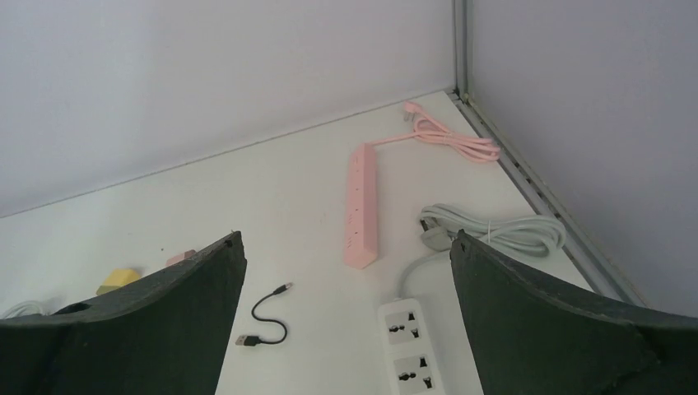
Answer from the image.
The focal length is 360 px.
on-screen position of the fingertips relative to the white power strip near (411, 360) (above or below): above
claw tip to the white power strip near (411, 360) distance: 25.3 centimetres
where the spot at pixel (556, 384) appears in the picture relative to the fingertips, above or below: below
